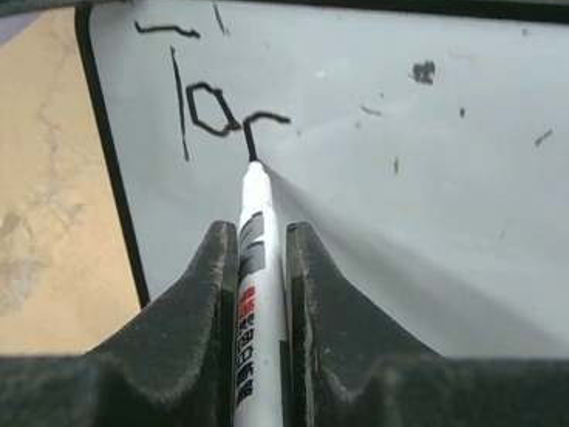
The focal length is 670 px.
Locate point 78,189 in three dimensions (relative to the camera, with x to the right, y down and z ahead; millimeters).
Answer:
(-138, -16, 444)

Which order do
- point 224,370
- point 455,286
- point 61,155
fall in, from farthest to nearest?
point 61,155, point 455,286, point 224,370

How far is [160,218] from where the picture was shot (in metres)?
0.237

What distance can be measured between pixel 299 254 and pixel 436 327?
8.1cm

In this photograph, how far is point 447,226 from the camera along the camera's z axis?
0.178 meters

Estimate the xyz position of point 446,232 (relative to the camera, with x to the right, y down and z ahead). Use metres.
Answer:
(0.043, 0.005, 0.179)

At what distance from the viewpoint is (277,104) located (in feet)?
0.606

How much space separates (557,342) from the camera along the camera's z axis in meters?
0.179

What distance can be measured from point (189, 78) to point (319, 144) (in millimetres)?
45

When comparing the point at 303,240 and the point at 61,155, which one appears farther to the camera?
the point at 61,155

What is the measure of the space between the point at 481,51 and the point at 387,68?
2.4 cm

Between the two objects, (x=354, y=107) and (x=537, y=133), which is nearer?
(x=537, y=133)

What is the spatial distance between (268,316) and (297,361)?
0.011 m

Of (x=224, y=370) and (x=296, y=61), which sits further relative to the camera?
(x=296, y=61)

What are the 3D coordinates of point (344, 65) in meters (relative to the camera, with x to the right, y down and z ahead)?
(0.015, -0.037, 0.167)

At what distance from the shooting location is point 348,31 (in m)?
0.161

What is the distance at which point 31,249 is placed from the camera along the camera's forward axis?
16.85 inches

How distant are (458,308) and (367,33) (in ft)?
0.267

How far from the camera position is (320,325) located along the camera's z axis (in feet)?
0.322

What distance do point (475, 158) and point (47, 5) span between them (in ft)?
0.390

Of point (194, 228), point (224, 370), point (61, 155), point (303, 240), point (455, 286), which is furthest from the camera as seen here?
point (61, 155)

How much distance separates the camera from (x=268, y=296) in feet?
0.394

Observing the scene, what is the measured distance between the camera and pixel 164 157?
22.0 cm
